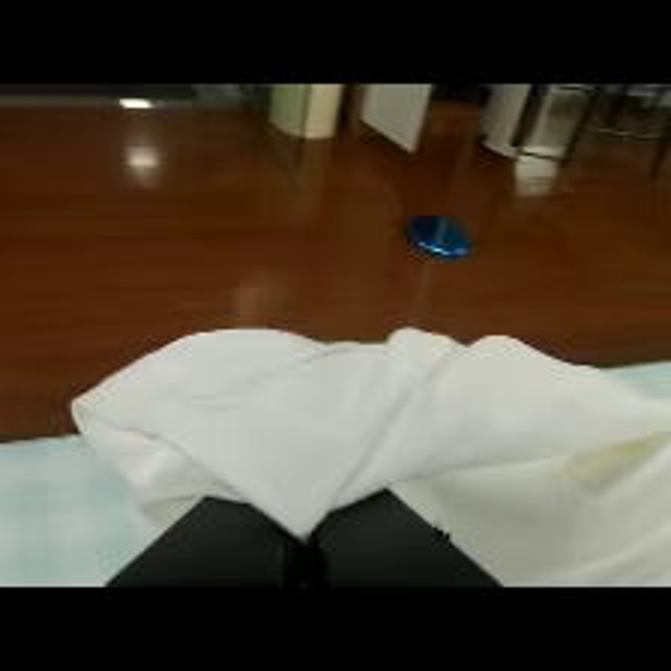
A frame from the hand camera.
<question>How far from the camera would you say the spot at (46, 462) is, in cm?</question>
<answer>approx. 79 centimetres</answer>
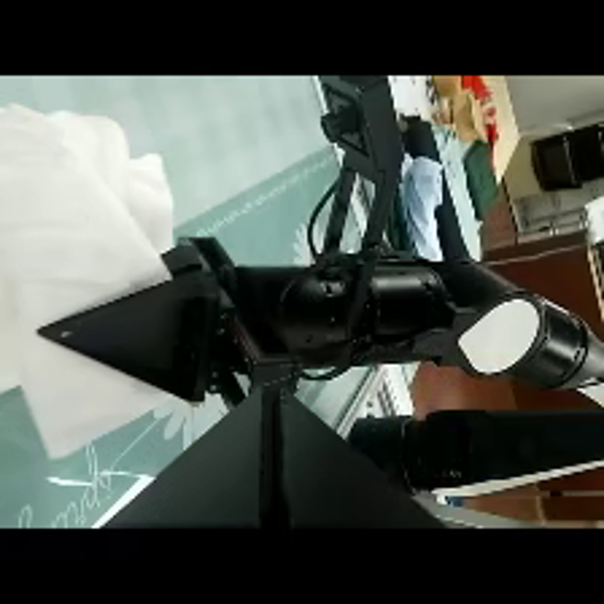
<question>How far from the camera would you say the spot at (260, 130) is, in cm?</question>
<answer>approx. 77 centimetres</answer>
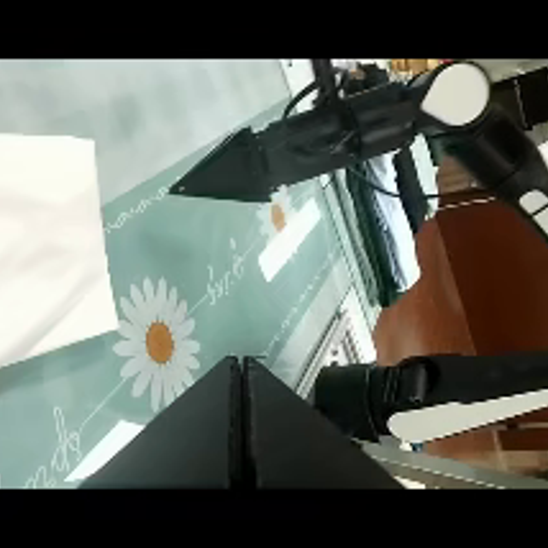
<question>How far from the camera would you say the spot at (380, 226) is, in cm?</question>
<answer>approx. 107 centimetres</answer>
